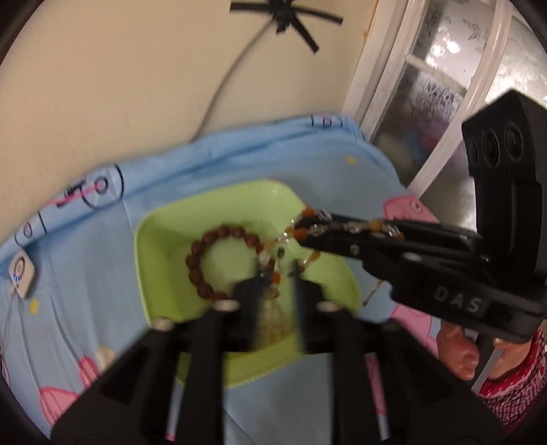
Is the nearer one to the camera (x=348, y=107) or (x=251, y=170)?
(x=251, y=170)

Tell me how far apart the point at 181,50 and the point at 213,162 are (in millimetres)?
177

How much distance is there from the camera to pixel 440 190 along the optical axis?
1.232 feet

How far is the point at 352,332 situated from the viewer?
0.200ft

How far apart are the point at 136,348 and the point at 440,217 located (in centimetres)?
56.8

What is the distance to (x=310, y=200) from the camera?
30.1cm

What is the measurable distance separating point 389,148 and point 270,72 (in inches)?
14.80

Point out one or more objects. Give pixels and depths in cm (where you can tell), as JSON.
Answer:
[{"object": "dark brown wooden bead bracelet", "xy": [208, 253]}, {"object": "lime-green tray", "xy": [170, 223], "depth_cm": 20.0}]

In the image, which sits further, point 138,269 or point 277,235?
point 277,235

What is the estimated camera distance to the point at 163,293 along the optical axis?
0.166 m

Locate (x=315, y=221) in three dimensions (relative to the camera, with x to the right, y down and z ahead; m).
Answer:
(0.025, 0.002, 0.131)

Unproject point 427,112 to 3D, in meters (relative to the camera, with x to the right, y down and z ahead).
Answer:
(0.350, -0.243, 0.347)

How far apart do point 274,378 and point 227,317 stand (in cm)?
14.2

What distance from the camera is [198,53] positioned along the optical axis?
0.658 ft

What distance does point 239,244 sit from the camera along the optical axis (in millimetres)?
233

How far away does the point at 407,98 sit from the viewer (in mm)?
373

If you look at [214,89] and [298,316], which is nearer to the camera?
[298,316]

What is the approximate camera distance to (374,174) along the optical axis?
0.377 m
